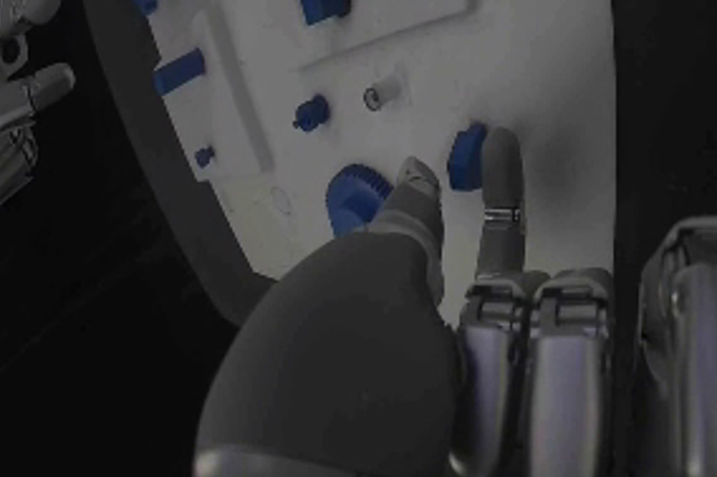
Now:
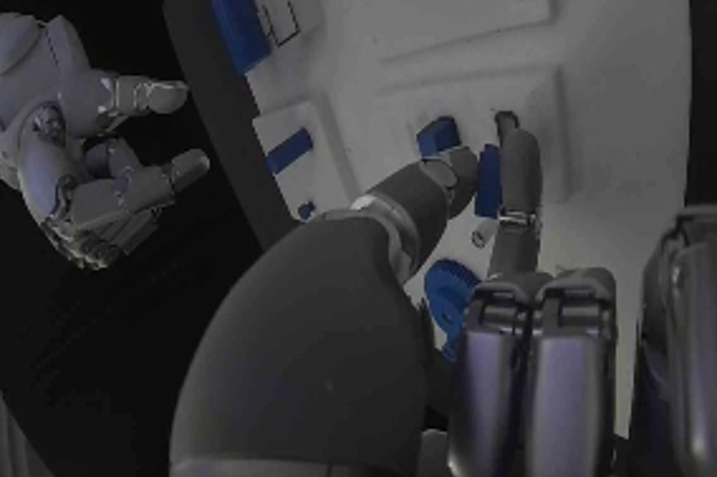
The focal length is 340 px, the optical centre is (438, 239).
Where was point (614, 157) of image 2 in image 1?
out of view
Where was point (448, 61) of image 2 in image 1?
out of view
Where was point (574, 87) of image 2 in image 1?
out of view
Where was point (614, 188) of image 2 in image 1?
out of view
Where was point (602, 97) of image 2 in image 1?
out of view
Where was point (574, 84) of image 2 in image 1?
out of view
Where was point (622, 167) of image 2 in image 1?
out of view
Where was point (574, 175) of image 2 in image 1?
out of view
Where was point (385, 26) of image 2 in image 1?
out of view
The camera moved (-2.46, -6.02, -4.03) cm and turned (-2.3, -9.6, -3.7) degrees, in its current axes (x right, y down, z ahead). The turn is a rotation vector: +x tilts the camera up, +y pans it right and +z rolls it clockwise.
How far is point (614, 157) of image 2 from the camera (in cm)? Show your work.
Match in image 1: out of view, so can't triangulate
Depth ≈ 13.4 cm
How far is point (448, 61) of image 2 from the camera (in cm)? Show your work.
Match in image 1: out of view, so can't triangulate
Depth ≈ 16.5 cm
